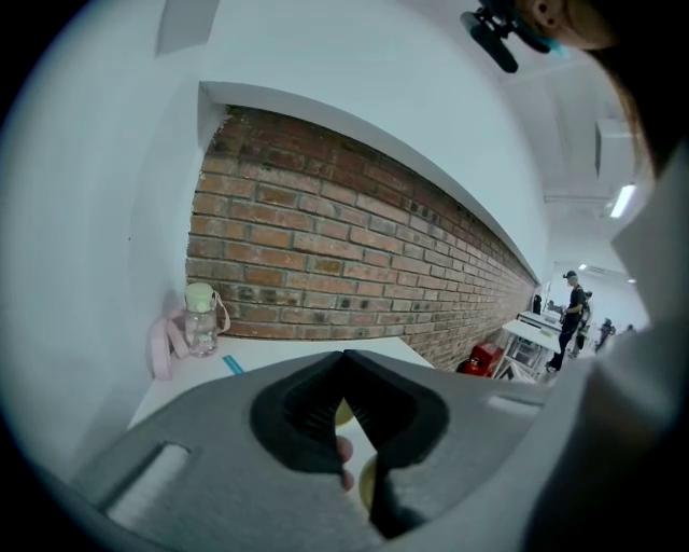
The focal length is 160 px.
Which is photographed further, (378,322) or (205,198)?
(378,322)

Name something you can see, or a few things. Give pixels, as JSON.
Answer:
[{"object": "pink-strapped water bottle", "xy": [199, 320]}]

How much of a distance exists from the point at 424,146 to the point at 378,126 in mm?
170

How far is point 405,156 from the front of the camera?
17.31 inches

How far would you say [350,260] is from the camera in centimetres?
54.5

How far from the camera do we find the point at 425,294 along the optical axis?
28.64 inches

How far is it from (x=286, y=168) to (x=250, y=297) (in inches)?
15.43

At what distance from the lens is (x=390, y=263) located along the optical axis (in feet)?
1.999

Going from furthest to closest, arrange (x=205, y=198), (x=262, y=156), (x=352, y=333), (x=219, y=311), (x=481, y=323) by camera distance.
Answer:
1. (x=481, y=323)
2. (x=352, y=333)
3. (x=219, y=311)
4. (x=262, y=156)
5. (x=205, y=198)

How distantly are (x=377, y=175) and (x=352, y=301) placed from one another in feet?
1.506

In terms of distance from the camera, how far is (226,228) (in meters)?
0.382

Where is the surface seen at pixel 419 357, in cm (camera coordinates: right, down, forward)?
(29.4, 32.6, 56.7)

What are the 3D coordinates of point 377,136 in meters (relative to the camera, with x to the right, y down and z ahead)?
(0.092, -0.387, 0.370)

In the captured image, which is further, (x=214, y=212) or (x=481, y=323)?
(x=481, y=323)

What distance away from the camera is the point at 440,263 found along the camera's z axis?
73.1cm

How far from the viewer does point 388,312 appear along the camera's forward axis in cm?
65.5

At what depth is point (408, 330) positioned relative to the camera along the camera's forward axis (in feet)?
2.404

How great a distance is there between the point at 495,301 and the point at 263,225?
6.189 feet
